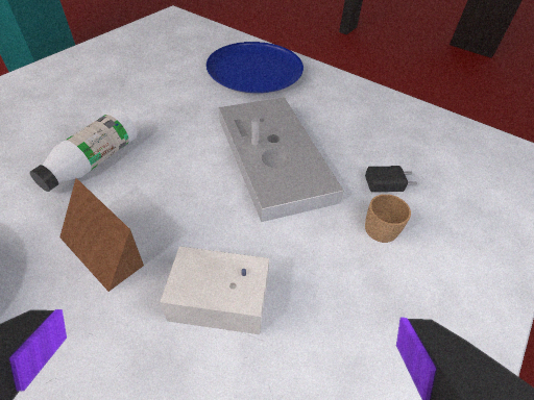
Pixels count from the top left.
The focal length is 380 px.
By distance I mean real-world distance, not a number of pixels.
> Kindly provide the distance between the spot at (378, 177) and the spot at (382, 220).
3.4 inches
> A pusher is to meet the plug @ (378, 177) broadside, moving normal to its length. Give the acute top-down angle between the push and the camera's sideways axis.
83°
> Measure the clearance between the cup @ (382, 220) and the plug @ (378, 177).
1.4 inches
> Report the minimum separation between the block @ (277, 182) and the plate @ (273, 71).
1.5 inches
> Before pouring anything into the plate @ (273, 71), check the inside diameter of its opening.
6.6 inches
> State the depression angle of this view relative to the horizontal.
48°
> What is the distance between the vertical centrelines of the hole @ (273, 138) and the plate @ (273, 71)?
8.5 inches
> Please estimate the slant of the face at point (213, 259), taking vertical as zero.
90°
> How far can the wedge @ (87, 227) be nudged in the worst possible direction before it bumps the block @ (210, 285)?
1.7 inches
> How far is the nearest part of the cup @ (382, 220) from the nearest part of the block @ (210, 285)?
5.0 inches
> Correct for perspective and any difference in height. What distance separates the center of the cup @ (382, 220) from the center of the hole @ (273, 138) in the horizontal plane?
7.2 inches
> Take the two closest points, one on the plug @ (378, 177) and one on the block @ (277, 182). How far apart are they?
1.8 inches
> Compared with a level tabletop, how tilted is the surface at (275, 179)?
0°
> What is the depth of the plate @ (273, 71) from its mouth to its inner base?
0.4 inches
